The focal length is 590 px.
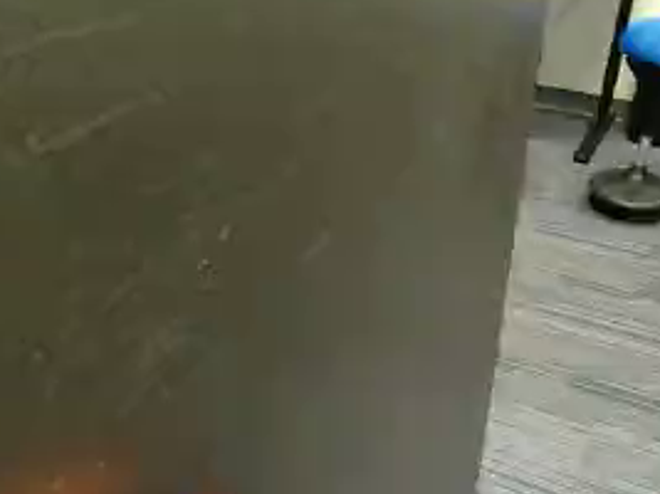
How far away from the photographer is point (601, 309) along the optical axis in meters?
1.62

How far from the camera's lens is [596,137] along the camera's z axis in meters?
2.60

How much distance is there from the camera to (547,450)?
120.2cm

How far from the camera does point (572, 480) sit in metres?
1.12

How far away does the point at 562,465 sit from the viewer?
1.16 meters

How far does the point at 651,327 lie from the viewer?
1537mm

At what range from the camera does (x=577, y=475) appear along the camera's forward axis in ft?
3.72

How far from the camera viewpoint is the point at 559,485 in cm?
111.8
